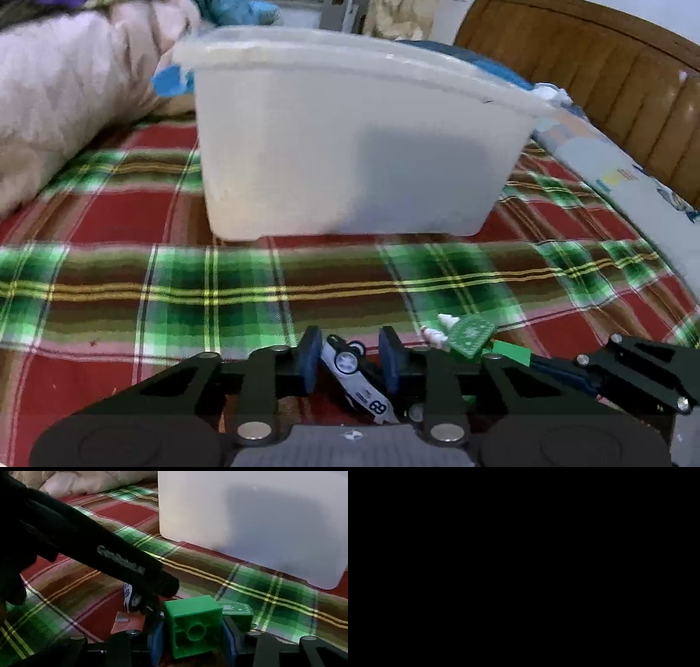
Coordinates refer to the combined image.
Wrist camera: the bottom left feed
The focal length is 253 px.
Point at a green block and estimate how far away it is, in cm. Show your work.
Position in the image: (194, 628)
Edge pixels: (191, 597), (199, 654)
Size in the image = sqrt((199 - 191)^2 + (654 - 597)^2) = 58 px
Actual size: about 3.2 cm
Distance from the camera = focal length * actual size / size in the image = 253 * 3.2 / 58 = 14.0 cm
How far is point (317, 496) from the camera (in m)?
0.214
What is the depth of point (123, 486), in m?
0.514
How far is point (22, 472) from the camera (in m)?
0.411
